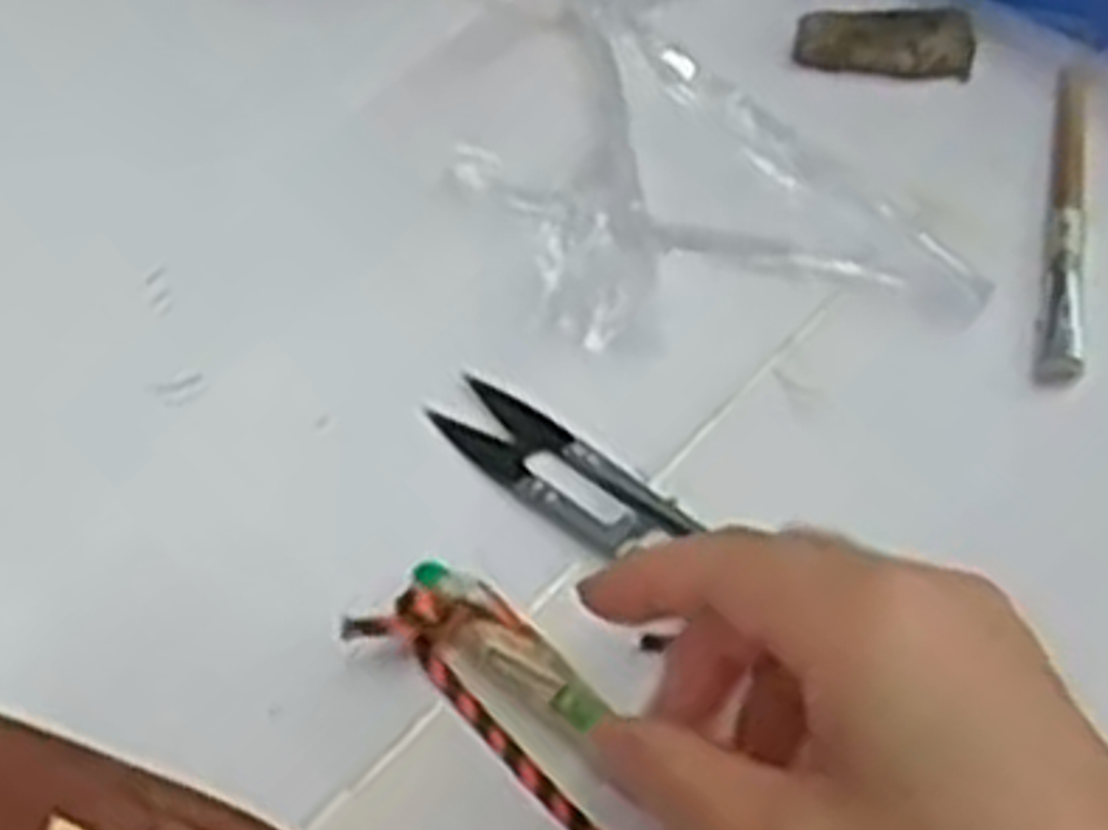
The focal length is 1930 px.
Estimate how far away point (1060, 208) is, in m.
0.525
